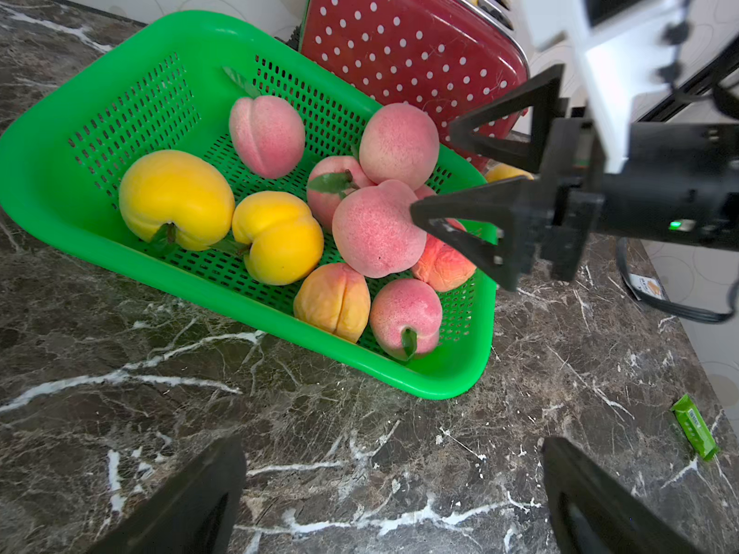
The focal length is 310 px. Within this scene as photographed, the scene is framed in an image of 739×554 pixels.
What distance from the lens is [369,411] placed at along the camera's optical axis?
0.31 m

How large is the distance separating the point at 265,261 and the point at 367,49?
8.83 inches

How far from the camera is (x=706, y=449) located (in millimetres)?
445

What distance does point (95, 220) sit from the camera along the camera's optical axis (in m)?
0.26

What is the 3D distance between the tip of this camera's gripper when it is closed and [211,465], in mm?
49

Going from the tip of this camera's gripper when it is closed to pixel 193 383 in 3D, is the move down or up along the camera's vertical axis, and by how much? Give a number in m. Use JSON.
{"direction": "down", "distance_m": 0.035}

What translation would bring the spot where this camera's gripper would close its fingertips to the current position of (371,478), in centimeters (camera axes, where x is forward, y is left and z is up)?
(19.7, 0.4, -12.7)

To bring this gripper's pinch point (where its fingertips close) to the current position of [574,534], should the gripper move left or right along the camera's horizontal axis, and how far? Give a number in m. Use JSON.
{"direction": "right", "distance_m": 0.047}

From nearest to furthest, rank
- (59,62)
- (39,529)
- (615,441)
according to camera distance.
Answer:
(39,529) → (59,62) → (615,441)

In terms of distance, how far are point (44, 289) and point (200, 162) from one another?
0.15m

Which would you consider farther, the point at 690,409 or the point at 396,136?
the point at 690,409

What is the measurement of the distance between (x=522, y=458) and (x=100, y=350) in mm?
429

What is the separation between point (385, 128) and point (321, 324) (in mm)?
174

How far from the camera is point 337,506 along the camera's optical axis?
27.5cm

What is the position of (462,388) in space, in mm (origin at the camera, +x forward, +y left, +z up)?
(250, -77, -86)

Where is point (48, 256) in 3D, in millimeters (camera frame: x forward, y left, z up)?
(277, 266, 16)

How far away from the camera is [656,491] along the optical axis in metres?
0.40

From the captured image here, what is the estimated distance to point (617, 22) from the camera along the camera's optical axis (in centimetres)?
10.8

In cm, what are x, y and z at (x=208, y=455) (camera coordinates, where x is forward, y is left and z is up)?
(8.5, 4.2, -4.4)

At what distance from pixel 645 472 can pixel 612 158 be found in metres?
0.49

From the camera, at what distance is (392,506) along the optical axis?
289 millimetres

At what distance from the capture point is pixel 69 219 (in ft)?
0.71

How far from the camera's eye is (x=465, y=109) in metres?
0.33

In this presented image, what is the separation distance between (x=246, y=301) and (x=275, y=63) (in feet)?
0.83

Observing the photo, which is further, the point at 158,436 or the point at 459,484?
the point at 459,484

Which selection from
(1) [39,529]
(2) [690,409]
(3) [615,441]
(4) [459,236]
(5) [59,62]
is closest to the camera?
(4) [459,236]

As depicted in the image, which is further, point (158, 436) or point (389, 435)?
point (389, 435)
